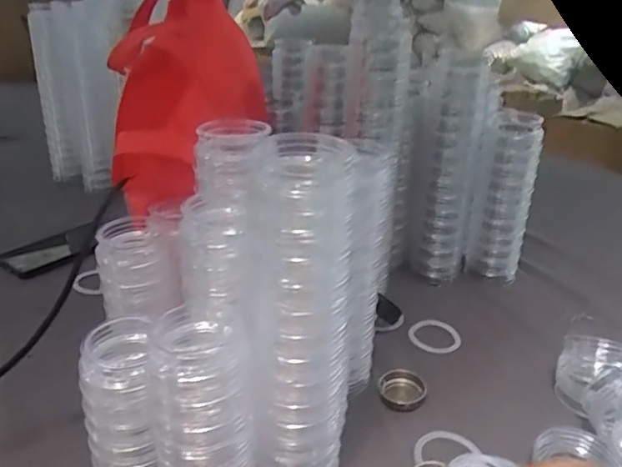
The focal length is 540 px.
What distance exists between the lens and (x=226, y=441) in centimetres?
35.2

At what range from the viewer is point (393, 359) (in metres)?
0.599

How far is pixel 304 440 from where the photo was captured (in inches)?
15.45

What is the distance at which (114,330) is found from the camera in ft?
1.402

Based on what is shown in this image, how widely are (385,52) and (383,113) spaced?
0.066m

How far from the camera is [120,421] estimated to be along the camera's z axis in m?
0.399

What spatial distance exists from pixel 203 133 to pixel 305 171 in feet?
0.528

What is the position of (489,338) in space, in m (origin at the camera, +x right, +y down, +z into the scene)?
(0.207, 0.123, 0.631)

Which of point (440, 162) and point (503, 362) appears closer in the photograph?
point (503, 362)

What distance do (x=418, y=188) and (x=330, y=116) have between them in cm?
16.9

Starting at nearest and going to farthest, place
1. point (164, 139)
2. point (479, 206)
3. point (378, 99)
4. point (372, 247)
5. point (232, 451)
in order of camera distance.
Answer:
point (232, 451) < point (372, 247) < point (164, 139) < point (378, 99) < point (479, 206)

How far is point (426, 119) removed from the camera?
71.3 centimetres

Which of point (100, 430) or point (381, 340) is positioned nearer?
point (100, 430)

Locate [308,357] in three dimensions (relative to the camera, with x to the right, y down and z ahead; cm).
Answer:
(-0.1, 8.1, 35.7)

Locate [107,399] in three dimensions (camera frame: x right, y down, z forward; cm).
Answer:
(-15.0, 12.2, 39.9)

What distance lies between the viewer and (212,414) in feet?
1.116

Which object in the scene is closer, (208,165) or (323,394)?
(323,394)

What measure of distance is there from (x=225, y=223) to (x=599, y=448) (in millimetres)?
372

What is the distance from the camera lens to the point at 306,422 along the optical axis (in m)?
0.382

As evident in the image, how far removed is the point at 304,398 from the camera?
36.8 centimetres

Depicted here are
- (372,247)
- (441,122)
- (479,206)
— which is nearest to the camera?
(372,247)

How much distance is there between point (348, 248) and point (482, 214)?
0.499 m

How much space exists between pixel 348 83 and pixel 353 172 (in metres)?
0.377
